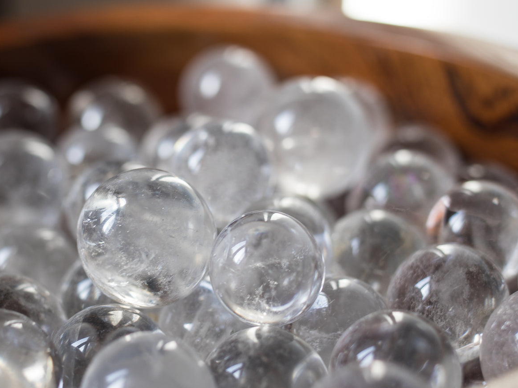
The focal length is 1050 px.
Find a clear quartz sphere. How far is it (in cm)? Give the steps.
Position in the image: (146, 237)
Edges: (123, 174), (168, 303)
Size in the image = √((168 - 123)² + (303 - 174)²) = 137 px
Real size ≈ 2.4 cm
Distance from the camera = focal length × real size / size in the image = 1050 × 2.4 / 137 = 18.4 cm
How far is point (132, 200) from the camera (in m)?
0.179
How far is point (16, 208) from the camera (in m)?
0.231
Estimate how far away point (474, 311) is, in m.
0.182
